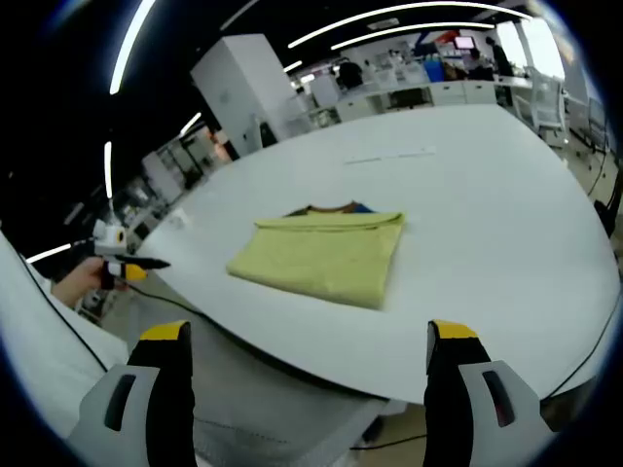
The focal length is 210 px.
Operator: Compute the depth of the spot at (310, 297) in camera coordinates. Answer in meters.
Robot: 0.319 meters.
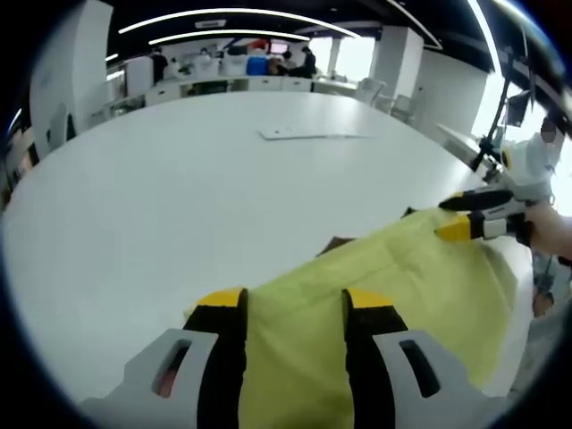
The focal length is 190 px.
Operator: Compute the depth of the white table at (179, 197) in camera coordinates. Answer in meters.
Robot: 0.187 meters.
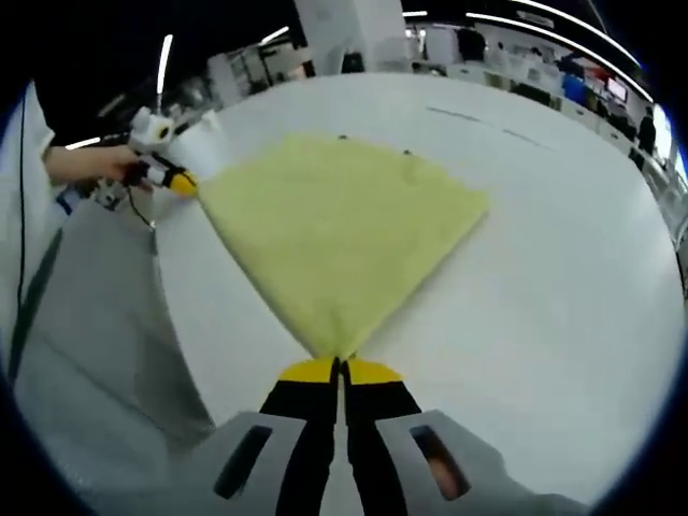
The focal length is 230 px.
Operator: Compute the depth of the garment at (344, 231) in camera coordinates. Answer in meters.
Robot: 0.188 meters.
